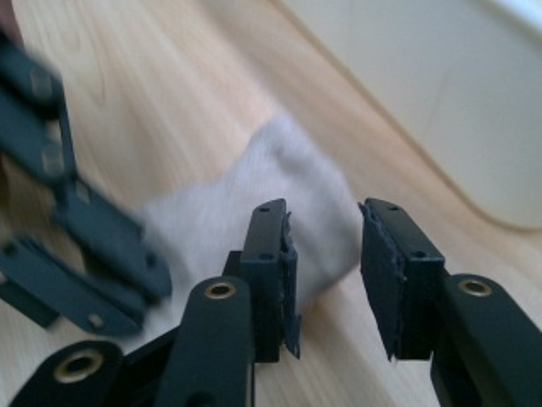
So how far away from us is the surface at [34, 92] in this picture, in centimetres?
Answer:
around 9.9 cm
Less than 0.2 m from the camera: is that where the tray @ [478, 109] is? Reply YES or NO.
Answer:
YES
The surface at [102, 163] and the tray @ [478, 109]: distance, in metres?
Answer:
around 0.154 m
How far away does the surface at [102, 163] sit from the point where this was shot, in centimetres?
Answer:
around 17.0 cm
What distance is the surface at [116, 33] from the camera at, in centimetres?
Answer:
around 22.0 cm
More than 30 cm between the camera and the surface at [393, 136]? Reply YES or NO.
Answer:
NO
